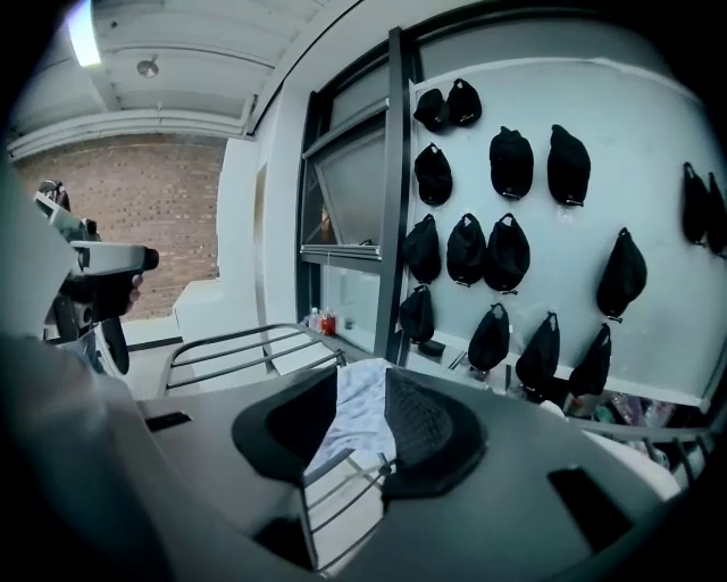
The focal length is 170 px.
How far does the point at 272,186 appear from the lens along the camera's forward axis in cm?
110.7

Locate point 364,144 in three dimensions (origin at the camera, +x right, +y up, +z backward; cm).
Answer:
(2.9, 88.2, -91.3)

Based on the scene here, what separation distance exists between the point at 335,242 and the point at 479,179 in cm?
122.0

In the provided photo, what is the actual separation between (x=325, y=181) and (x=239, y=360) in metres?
1.636

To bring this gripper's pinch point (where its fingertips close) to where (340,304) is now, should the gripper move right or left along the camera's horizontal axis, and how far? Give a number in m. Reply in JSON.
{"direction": "left", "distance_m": 0.156}

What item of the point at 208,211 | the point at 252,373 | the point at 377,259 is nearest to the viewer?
the point at 377,259

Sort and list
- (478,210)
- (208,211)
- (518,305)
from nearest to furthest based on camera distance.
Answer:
(518,305) → (478,210) → (208,211)

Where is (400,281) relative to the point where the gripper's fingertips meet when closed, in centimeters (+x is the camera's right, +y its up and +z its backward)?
(18.4, 6.6, -62.7)

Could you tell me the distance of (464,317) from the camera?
616 millimetres

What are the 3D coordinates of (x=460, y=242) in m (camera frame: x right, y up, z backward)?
(0.335, 0.138, -0.514)

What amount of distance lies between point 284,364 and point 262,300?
1.752 feet

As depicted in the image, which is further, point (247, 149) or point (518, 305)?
point (247, 149)

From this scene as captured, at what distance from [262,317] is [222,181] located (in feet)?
3.544

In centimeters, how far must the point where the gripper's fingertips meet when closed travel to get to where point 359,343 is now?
121.8

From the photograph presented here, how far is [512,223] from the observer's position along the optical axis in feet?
1.414

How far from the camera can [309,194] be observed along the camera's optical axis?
4.162 feet

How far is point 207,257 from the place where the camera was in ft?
5.419

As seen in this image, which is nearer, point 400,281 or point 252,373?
point 400,281

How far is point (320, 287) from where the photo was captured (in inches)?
61.41

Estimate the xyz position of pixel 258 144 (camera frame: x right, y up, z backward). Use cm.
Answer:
(-75.2, 103.6, -95.6)

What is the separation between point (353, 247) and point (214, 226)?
6.346 ft

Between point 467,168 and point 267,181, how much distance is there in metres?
1.268

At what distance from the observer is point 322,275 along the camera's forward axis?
1.541 m

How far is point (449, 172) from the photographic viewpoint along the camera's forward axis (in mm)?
545

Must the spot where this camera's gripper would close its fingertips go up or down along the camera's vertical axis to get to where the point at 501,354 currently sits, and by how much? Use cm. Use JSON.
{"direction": "down", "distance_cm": 19.2}

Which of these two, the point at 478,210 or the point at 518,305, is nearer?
the point at 518,305

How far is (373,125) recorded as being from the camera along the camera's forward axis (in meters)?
0.763
